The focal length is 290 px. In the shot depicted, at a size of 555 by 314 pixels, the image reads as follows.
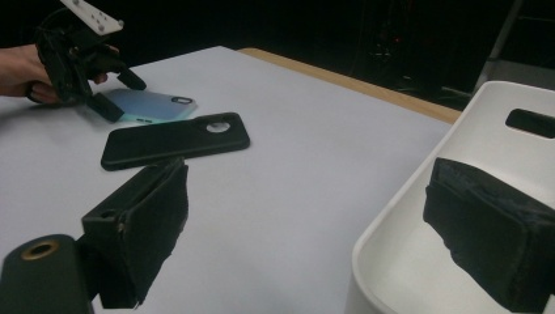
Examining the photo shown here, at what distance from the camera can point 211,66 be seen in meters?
0.575

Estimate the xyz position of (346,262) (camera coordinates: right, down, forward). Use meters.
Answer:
(0.053, 0.081, 0.218)

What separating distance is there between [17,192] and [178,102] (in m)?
0.216

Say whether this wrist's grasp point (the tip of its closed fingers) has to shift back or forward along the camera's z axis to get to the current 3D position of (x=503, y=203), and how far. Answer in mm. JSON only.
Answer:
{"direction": "back", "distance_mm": 45}

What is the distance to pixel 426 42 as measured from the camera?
1694 millimetres

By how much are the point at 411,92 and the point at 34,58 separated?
2005 millimetres

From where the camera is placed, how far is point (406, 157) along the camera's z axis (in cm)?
32.8

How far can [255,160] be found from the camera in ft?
1.059

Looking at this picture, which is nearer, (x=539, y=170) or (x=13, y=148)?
(x=539, y=170)

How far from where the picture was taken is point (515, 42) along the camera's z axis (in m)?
1.452

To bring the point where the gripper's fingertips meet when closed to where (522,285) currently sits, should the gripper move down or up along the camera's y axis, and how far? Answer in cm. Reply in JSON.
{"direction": "down", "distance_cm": 2.2}

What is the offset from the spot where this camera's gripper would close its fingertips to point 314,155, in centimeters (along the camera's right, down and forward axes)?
(3.5, -0.8, 21.9)

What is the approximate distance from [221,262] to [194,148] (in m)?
0.147

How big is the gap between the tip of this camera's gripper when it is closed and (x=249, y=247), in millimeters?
138

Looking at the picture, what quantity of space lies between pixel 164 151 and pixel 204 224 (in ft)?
0.377

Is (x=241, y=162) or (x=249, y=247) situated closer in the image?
(x=249, y=247)

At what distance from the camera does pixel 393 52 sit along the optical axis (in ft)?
5.975

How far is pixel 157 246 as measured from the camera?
0.075m

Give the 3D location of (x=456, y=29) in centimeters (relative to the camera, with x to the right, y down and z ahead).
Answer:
(89.6, -63.6, 141.1)

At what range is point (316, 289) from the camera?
0.657ft

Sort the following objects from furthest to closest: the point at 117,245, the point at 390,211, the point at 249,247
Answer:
the point at 249,247 > the point at 390,211 > the point at 117,245

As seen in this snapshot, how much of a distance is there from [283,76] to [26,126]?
1.298 ft

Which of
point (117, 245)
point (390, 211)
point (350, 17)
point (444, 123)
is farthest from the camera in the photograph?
point (350, 17)

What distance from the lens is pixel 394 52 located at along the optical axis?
1830 mm

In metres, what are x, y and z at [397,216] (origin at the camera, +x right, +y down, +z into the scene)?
(0.066, 0.033, 0.157)

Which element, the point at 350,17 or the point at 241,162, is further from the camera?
the point at 350,17

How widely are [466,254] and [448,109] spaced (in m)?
0.469
